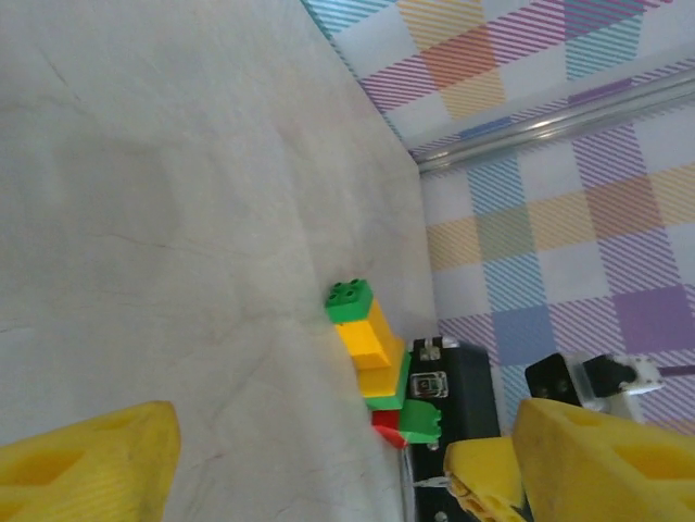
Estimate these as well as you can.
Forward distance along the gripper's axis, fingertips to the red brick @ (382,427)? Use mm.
222 millimetres

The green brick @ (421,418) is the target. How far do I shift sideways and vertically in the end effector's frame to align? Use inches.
Right 3.0 inches, then down 9.4 inches

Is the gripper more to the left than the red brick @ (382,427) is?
Yes

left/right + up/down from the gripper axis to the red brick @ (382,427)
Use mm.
Right 39 millimetres, then down 241 millimetres

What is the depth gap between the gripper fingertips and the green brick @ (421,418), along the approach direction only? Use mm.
230 millimetres

